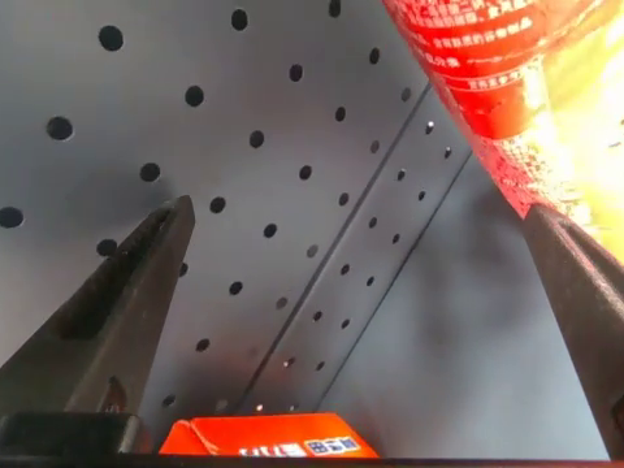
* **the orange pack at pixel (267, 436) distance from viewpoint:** 0.161 m
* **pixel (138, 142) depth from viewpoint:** 0.120 m
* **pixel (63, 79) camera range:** 0.103 m
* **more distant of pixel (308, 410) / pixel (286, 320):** Pixel (308, 410)
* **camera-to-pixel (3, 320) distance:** 0.115 m
